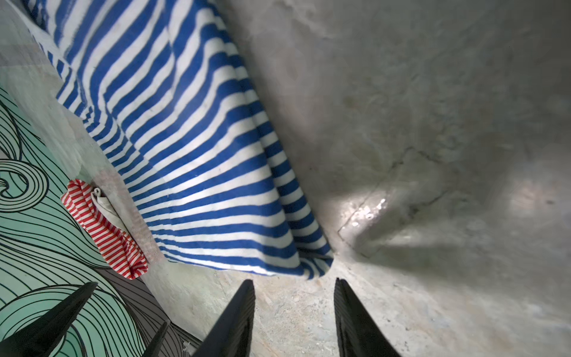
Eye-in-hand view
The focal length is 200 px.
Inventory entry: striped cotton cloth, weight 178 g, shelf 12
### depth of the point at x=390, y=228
84 millimetres.

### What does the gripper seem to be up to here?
Handling striped fabric, perhaps folding it

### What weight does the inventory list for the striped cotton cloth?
178 g

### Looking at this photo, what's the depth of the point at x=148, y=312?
553 millimetres.

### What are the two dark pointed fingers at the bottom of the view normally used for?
They close together to grasp and hold things.

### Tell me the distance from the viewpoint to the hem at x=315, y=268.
102 millimetres.

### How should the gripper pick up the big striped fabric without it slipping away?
Pinch a folded edge firmly between the fingers and lift it slowly.

